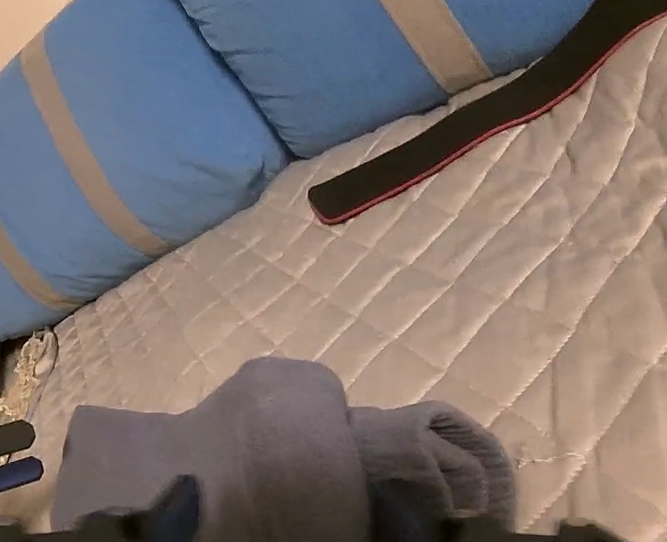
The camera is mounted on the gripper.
Could you estimate how far the point at (613, 461) is from the camera in centimeters?
Answer:
15
From where this photo was taken, how far away is the point at (644, 124) in centimeters?
Answer:
25
Camera distance of the point at (477, 241) in centimeters?
Answer:
29
how about the point at (611, 394), is it farther than 7cm from the camera
Answer:
yes
The point at (524, 228) is further than the point at (485, 415) by how much in centimeters?
Answer:
7
How far apart, point to point, are the point at (485, 415) and the point at (613, 461) in centimeters?
Answer:
6
At what distance from the camera does the point at (628, 504) appear in centimeters?
Answer:
14
distance the point at (524, 228) and the point at (628, 504)
(Unit: centimeters)
Answer:
16
